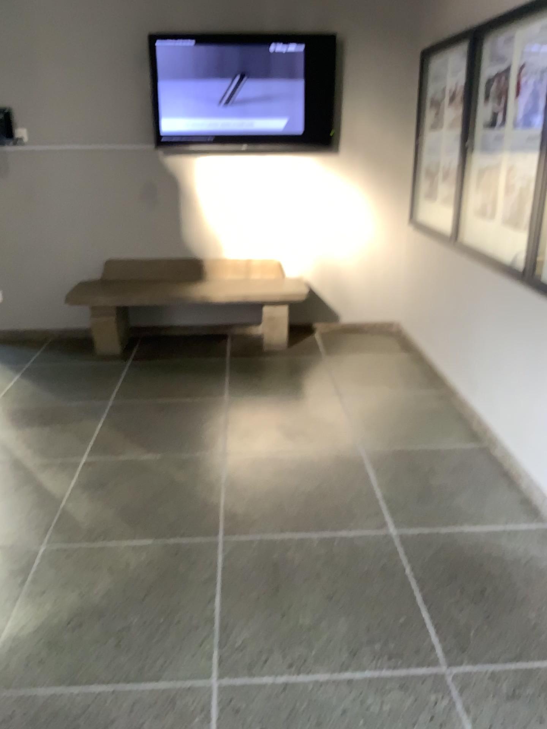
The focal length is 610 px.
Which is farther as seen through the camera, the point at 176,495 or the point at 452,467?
the point at 452,467

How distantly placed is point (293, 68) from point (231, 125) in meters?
0.57

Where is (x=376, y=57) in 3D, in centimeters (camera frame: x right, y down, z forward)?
(71, -213, 427)

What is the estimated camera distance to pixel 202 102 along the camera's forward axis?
4234mm

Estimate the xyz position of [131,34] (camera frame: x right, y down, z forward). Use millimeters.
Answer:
(-970, -2219, 4145)

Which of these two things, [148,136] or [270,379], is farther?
[148,136]

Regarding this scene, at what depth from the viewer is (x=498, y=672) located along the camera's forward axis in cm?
184

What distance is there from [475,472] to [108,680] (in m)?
1.84

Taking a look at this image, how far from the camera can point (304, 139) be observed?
4355 mm

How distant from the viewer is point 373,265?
478 cm

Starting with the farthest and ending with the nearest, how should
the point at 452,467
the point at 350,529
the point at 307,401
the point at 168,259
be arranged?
the point at 168,259, the point at 307,401, the point at 452,467, the point at 350,529

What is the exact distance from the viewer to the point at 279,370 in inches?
163

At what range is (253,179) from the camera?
14.9 ft

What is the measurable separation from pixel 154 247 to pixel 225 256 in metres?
0.54

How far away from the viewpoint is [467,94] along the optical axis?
10.6 ft

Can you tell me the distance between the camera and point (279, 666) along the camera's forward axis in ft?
6.10

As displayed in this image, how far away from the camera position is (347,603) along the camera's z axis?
2.10 m

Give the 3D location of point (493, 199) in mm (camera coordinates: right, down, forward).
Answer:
(1067, -798, 3000)

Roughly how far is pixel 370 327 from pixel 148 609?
3331mm

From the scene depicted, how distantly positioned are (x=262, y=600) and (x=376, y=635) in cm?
40

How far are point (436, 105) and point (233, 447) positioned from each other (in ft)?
7.92

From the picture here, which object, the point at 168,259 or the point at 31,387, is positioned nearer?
the point at 31,387

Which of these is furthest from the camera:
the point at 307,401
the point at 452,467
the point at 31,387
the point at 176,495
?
the point at 31,387
